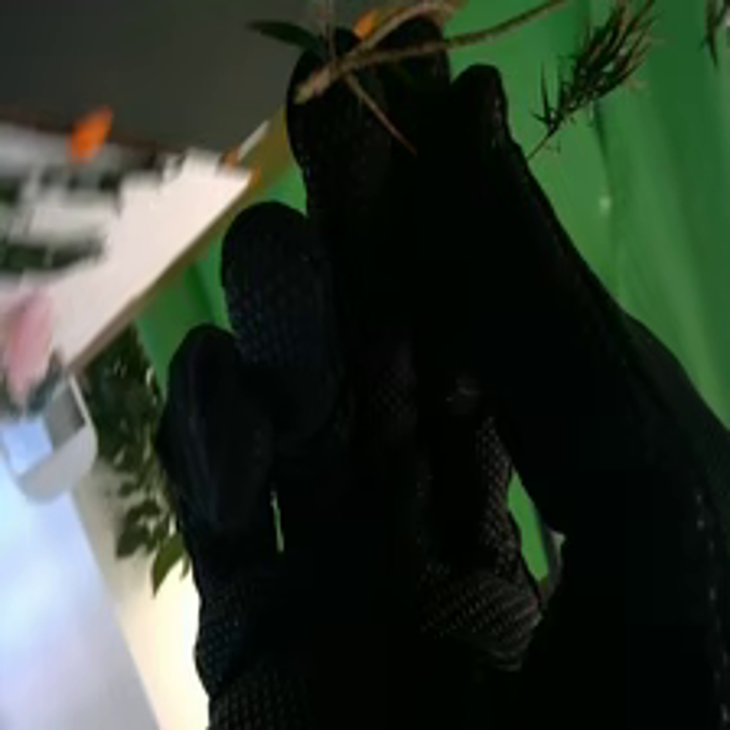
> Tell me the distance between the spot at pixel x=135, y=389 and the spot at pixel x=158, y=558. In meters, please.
0.76 metres
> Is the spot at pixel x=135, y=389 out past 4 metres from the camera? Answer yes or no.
no
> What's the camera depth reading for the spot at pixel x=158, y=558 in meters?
2.74 metres
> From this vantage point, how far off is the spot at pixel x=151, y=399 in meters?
2.59 metres
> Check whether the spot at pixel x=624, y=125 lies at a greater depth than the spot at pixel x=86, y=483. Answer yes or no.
no
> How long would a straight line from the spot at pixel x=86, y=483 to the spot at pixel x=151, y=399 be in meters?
0.51 metres
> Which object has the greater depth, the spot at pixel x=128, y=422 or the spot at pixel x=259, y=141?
the spot at pixel x=128, y=422
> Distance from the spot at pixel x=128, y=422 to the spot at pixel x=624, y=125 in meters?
2.91 metres
